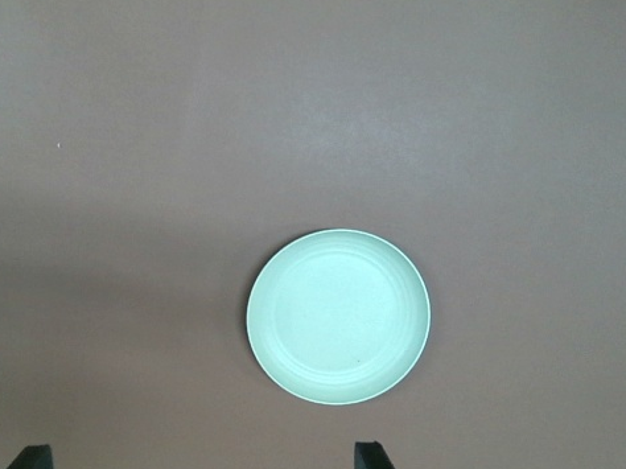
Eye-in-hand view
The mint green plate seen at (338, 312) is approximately 22.1 cm in width.
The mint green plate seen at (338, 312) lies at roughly 63.9 cm from the camera.
